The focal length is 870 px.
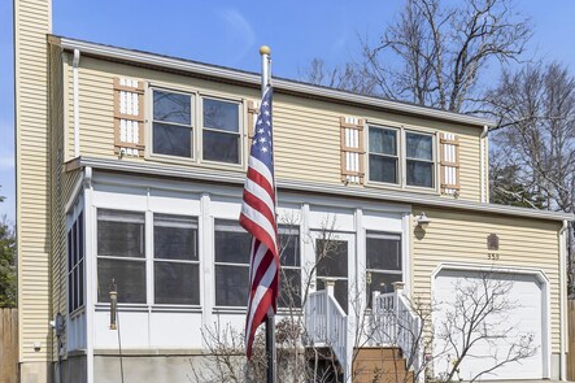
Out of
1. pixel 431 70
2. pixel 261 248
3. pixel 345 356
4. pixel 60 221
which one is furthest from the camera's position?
pixel 431 70

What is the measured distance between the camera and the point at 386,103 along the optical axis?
60.2 ft

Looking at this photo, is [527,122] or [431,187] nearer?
[431,187]

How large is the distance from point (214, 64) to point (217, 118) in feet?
3.40

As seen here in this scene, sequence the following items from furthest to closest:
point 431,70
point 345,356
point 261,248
1. point 431,70
2. point 345,356
3. point 261,248

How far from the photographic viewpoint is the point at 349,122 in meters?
18.2

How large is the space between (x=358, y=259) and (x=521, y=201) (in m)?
20.0

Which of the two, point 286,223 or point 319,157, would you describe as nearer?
point 286,223

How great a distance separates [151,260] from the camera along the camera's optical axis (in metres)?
13.6

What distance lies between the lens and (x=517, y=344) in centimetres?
1609

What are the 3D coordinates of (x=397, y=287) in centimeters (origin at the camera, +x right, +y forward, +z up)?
(176, 1386, -153)

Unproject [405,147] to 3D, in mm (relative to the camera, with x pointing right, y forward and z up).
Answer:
(2531, 18645, 946)

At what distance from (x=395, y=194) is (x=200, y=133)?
3.83 m

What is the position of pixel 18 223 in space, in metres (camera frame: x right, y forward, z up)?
(-5.19, 16.95, -0.63)

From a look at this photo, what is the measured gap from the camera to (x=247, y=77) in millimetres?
17061

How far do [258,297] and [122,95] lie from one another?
33.7ft

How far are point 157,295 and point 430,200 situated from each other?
5.42 metres

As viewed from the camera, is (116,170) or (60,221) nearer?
(116,170)

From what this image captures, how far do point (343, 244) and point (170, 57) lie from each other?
4.70m

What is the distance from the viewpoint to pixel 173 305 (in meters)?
13.7

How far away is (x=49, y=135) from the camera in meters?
17.2

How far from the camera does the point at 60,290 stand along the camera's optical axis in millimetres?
16142

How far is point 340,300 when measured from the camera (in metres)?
15.3
